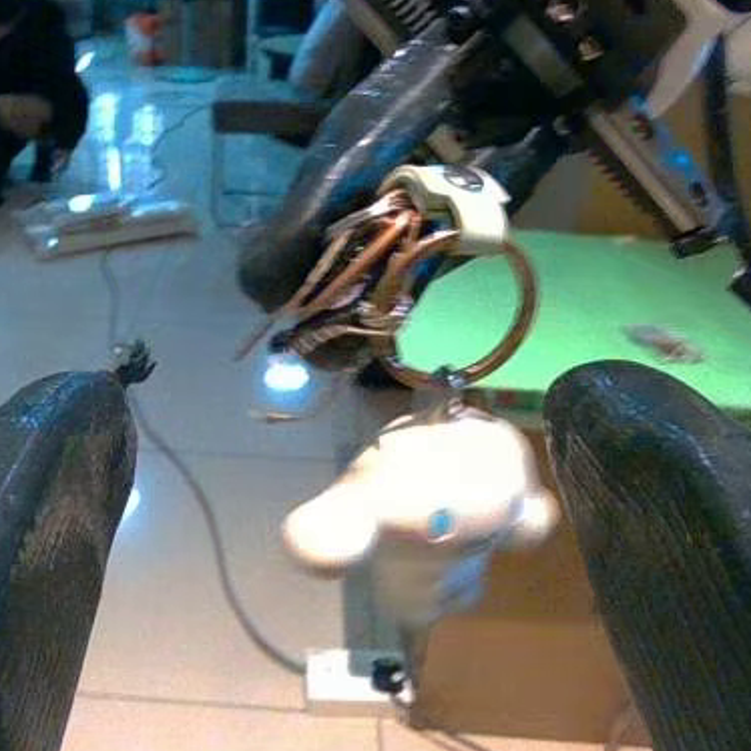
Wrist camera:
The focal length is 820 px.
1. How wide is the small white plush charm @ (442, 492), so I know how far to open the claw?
approximately 36mm
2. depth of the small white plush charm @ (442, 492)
approximately 139mm
